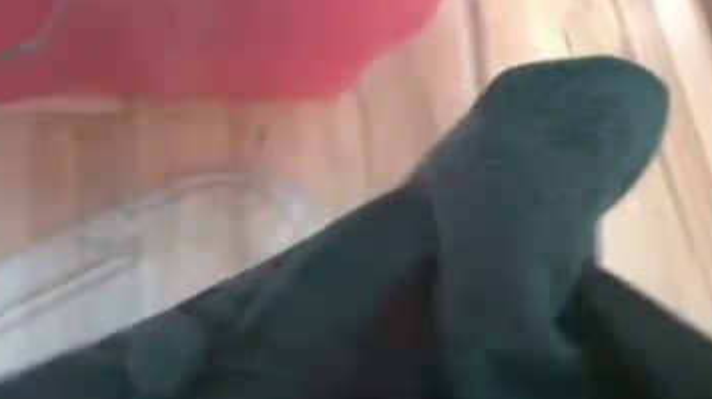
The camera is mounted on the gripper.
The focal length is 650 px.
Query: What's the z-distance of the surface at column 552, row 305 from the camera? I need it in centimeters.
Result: 8.8
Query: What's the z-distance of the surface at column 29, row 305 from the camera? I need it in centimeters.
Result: 17.2
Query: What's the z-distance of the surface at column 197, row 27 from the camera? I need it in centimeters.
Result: 16.1
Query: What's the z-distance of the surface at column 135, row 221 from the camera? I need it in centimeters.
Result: 18.4
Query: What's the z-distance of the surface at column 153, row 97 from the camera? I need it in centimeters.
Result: 19.2
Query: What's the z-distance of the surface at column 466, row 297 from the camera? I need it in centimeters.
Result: 8.9
